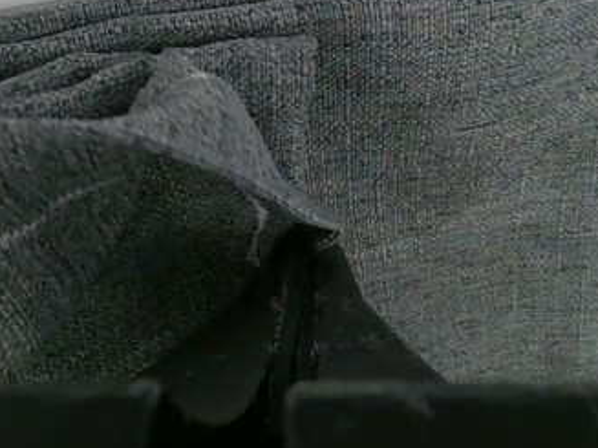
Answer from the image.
[request] Figure out whether the surface at (203, 278) or the surface at (571, 165) is nearer the camera. Tell me briefly.
[reply] The surface at (203, 278) is nearer the lens.
[request] what depth is the surface at (439, 406) at
Tell me briefly.
[reply] Close to 3.4 centimetres.
[request] How far is the surface at (434, 156) from me, looking through this camera? Tell me briefly.
[reply] It's about 15.0 centimetres away.
[request] The surface at (256, 370) further away than the surface at (33, 253)? Answer yes or no.
[reply] No.
[request] Tell me the distance from the camera to the surface at (372, 311). Tell me briefly.
[reply] Somewhere near 10.1 centimetres.
[request] Work out how far the surface at (434, 156) is from the surface at (571, 165). Tell me briefly.
[reply] ~3.8 centimetres
